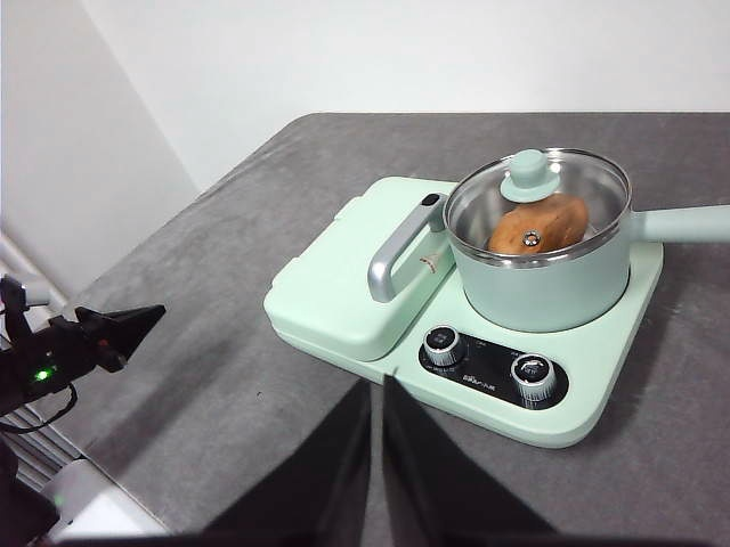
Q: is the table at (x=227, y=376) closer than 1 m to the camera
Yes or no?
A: yes
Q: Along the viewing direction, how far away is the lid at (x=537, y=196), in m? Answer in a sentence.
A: In this image, the depth of the lid at (x=537, y=196) is roughly 0.424 m.
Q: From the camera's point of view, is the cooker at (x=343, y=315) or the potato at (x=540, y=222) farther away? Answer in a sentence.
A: Of the potato at (x=540, y=222) and the cooker at (x=343, y=315), the camera is farther from the cooker.
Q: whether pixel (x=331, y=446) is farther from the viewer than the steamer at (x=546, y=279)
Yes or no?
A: no
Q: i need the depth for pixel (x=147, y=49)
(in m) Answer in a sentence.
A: Seen from the camera, pixel (x=147, y=49) lies at a depth of 1.362 m.
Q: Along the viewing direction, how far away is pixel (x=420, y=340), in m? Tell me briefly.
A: The range from the camera to pixel (x=420, y=340) is 0.489 m.
